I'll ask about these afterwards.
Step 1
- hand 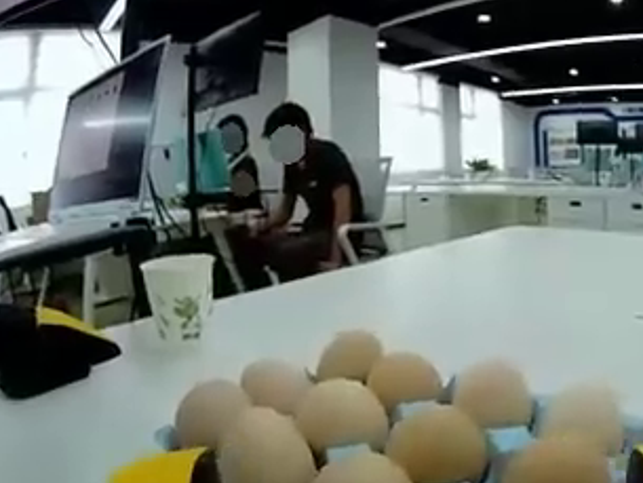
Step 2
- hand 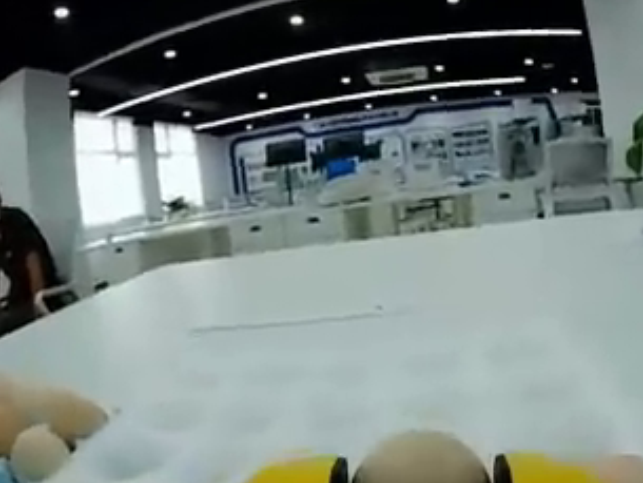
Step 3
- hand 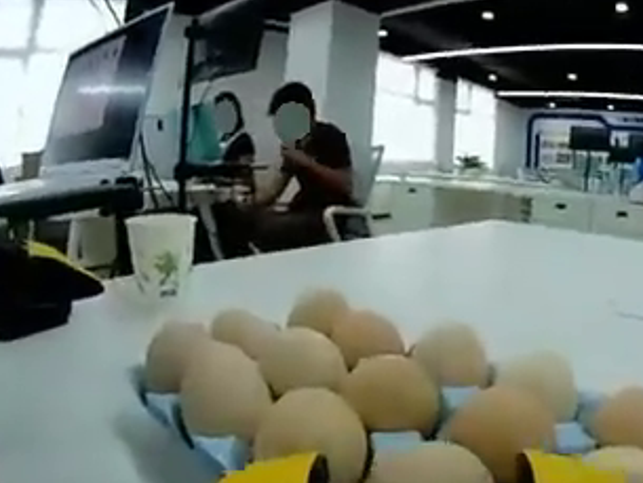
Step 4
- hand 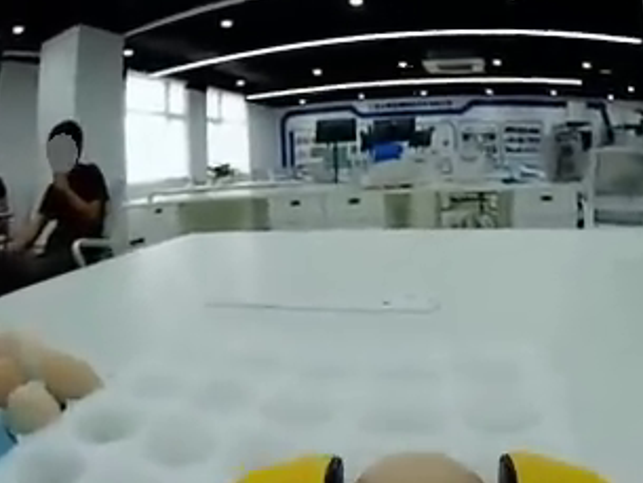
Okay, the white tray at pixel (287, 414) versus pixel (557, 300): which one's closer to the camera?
the white tray at pixel (287, 414)
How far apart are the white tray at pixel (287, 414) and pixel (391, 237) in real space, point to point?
0.76 m
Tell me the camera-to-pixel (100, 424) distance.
0.22 m
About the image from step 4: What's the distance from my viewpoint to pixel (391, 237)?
0.98 m
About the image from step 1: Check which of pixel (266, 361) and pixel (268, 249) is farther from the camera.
pixel (268, 249)
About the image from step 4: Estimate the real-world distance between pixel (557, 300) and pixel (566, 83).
5.61 m
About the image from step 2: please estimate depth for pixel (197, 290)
0.80 m
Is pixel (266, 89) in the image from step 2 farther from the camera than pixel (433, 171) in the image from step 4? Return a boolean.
true
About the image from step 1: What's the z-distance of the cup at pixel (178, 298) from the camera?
0.38 m
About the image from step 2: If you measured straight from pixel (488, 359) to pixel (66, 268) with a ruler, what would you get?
2.29 m
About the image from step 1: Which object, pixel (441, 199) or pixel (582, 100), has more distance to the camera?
pixel (582, 100)
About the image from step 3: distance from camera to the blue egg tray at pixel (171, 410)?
0.18 m
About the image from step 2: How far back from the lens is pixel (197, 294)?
0.77 m
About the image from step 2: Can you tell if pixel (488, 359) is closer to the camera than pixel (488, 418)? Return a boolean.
false
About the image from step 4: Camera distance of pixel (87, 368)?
0.27 m
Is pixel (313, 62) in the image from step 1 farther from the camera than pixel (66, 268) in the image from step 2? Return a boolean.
true
